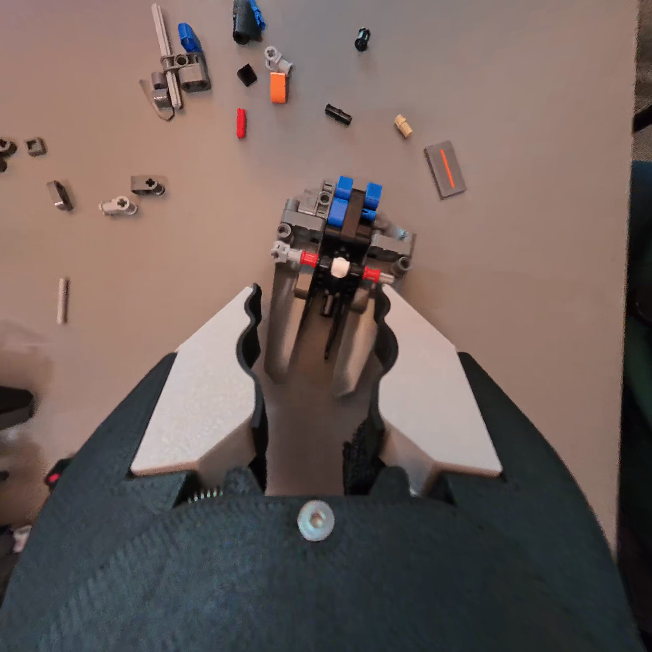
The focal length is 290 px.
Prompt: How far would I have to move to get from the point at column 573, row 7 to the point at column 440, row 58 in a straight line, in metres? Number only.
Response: 0.098

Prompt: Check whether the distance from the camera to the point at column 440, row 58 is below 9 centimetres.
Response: No

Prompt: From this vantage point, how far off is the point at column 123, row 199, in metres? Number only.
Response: 0.150

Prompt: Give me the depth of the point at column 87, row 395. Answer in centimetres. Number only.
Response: 15.6

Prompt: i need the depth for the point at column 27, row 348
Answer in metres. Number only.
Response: 0.152

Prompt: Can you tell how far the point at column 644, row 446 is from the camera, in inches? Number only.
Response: 7.7

